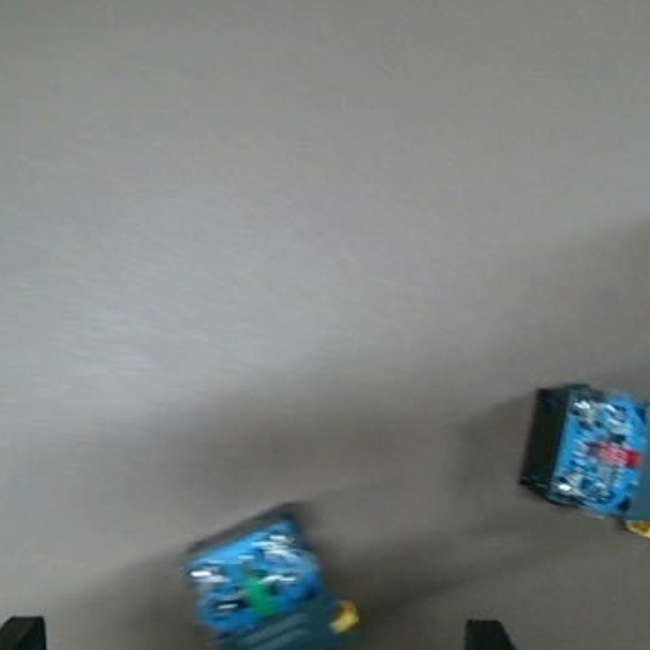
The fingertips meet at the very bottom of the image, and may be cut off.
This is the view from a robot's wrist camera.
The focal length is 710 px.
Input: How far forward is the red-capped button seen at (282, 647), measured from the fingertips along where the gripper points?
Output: 3.2 centimetres
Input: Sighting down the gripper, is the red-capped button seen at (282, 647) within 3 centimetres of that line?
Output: yes
